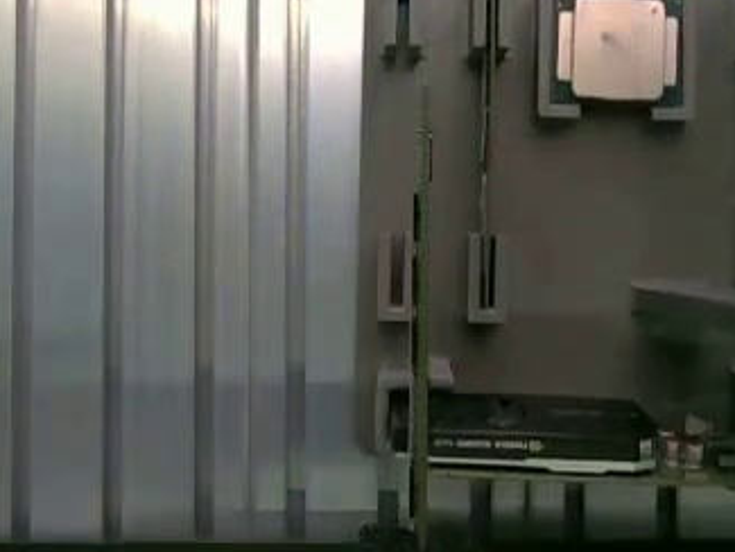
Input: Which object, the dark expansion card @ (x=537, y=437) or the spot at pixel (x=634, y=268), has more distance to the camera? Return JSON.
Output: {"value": "spot at pixel (x=634, y=268)"}
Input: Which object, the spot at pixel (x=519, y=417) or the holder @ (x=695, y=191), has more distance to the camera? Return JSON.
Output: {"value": "holder @ (x=695, y=191)"}
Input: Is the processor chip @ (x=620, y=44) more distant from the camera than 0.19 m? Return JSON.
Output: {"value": true}
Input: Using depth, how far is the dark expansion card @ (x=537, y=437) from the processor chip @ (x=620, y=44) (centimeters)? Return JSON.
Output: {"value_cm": 16.7}
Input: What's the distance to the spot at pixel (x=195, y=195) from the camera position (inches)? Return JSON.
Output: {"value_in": 15.1}
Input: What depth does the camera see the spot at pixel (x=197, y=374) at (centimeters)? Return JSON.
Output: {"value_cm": 38.5}
